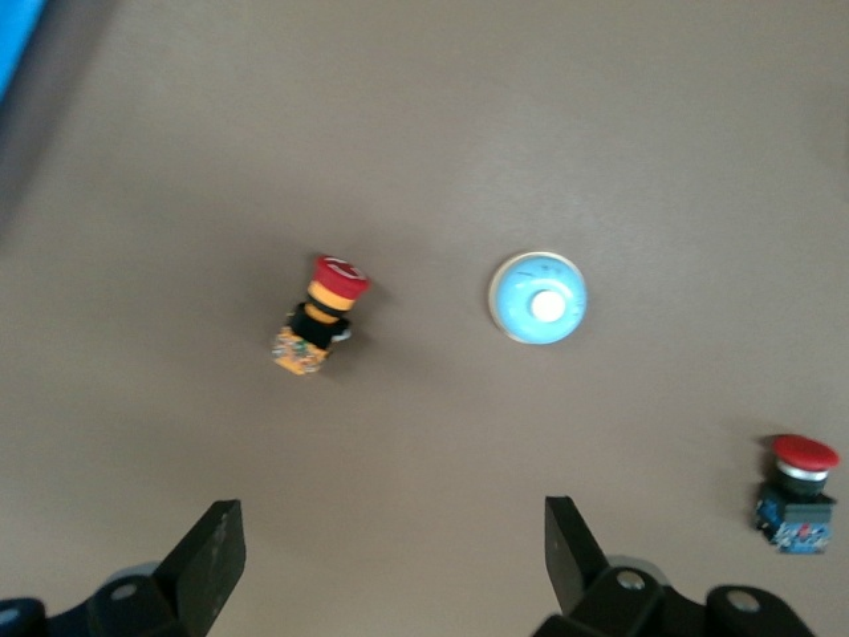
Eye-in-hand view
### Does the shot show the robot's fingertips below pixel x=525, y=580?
no

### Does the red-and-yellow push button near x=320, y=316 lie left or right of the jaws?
left

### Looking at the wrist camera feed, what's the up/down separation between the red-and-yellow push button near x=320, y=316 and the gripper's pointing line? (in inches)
up: 1.7 inches

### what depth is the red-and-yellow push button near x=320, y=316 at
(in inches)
approximately 13.1 inches

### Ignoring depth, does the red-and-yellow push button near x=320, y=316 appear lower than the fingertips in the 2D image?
no

